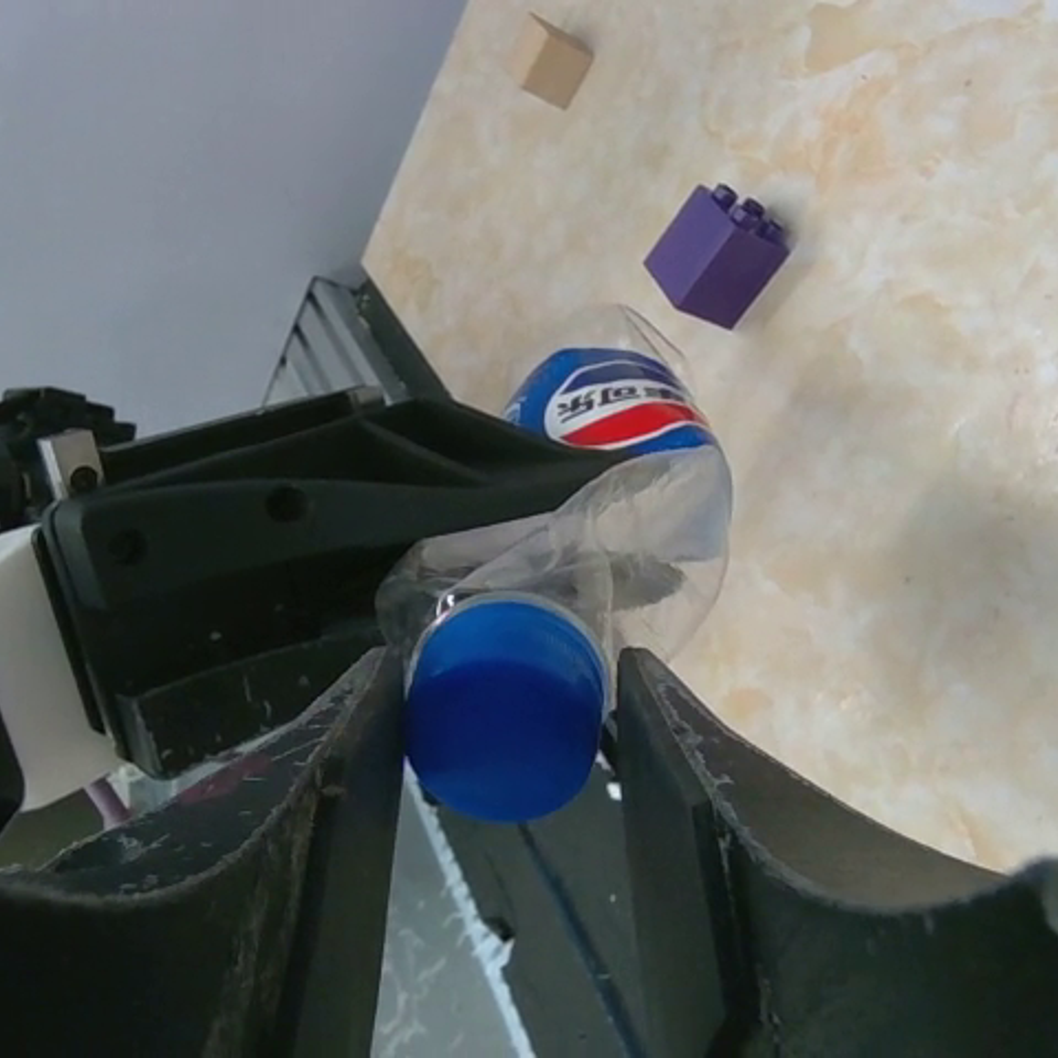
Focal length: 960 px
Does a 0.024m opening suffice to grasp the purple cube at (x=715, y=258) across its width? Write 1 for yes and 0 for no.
0

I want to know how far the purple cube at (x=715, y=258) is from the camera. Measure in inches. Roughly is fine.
14in.

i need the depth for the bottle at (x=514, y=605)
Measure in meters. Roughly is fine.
0.14m.

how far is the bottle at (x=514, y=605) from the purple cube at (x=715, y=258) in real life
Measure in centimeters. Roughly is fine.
25cm.

